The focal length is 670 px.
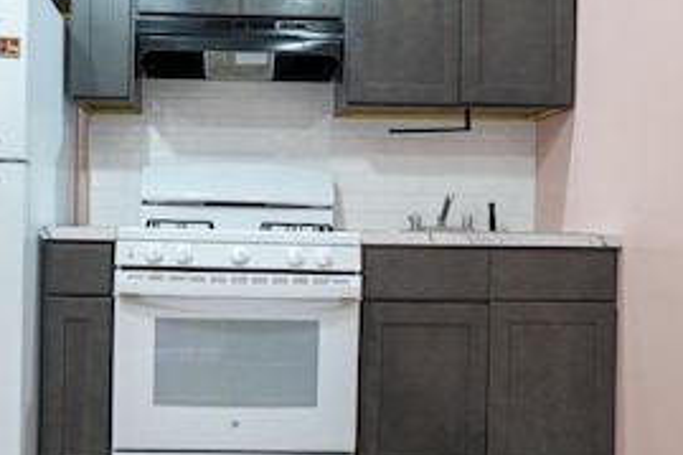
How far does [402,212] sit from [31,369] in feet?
5.45

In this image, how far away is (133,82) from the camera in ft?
8.09

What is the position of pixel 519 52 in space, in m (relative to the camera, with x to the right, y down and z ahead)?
(0.66, -0.67, 2.73)

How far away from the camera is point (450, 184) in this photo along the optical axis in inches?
119

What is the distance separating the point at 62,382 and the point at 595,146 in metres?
2.06

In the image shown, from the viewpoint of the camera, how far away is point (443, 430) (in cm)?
232

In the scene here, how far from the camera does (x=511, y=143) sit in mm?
3069

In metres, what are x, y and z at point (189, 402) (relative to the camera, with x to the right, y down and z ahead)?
(-0.51, 0.57, 2.12)

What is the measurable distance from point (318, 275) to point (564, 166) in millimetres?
1209

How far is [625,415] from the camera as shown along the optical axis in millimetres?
2350

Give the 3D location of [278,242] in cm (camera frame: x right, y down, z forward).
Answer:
(-22, 5, 217)

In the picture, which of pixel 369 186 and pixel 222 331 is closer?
pixel 222 331

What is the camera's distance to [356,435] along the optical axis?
7.37 ft

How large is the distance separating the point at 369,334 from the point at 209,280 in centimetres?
57

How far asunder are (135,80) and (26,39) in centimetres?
64

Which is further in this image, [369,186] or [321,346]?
[369,186]

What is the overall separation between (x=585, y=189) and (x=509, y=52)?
597mm

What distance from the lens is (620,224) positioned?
2.42 metres

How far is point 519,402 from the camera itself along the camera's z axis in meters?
2.36

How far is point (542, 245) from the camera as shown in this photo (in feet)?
7.82

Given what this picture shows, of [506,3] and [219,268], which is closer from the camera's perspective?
[219,268]
